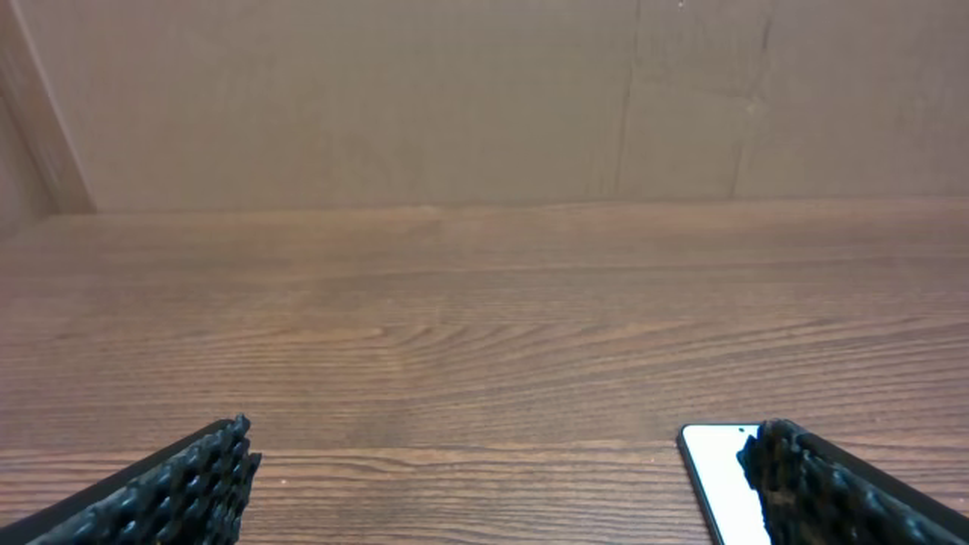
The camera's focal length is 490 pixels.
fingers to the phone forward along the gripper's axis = 15 cm
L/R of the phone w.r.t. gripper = right
